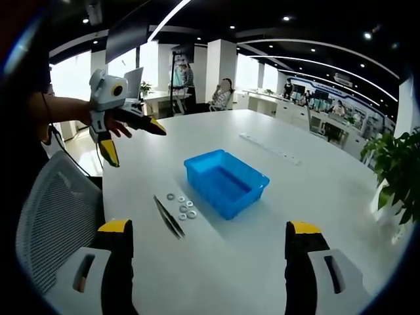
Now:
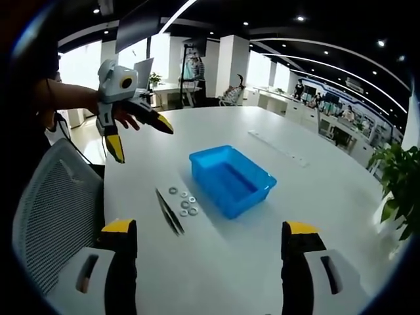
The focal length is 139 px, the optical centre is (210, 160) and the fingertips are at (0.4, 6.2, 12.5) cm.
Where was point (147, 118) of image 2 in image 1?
[139, 123]
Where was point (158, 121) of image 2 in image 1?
[151, 125]
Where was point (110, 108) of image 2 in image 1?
[102, 116]
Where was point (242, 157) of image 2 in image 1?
[235, 160]
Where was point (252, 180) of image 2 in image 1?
[247, 181]
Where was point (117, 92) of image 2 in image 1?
[109, 100]
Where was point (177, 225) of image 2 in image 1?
[177, 229]
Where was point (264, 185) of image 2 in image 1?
[258, 185]
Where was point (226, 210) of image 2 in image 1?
[222, 211]
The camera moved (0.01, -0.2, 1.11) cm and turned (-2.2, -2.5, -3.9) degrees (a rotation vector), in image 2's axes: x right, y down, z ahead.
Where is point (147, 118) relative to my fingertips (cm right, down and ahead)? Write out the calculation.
Same point in image 1: (139, 123)
Lens distortion: too large to triangulate
Depth ≈ 24.2 cm
Right of the camera ≈ -12.4 cm
Down from the camera ≈ -8.2 cm
From the fingertips = (right, down, depth) − fingertips = (-12.4, -8.2, 24.2) − (0.4, 6.2, 12.5) = (-12.8, -14.4, 11.7) cm
Would closing now pinch that exact spot? no
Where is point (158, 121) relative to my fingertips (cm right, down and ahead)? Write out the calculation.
Same point in image 1: (151, 125)
Lens distortion: small
With the camera's turn undone = (151, 125) rotated by (2.2, 2.5, 3.9) degrees = (160, 116)
Shift in y = 116 − 121 = -5 px, too small to triangulate
Depth ≈ 24.1 cm
Right of the camera ≈ -9.9 cm
Down from the camera ≈ -7.3 cm
From the fingertips = (right, down, depth) − fingertips = (-9.9, -7.3, 24.1) − (0.4, 6.2, 12.5) = (-10.3, -13.5, 11.6) cm
Would closing now pinch that exact spot? no
